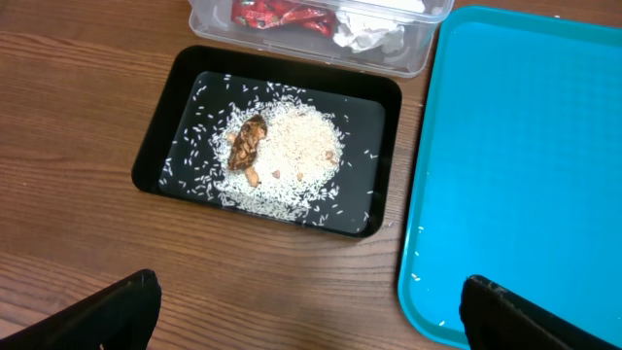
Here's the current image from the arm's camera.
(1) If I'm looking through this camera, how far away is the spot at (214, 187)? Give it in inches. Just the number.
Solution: 14.3
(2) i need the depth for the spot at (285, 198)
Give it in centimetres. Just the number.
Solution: 35.8
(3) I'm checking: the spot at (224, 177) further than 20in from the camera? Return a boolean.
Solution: false
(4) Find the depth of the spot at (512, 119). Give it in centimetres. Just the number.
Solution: 37.8
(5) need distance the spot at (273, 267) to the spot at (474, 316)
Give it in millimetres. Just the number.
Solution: 273
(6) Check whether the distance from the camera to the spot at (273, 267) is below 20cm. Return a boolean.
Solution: false
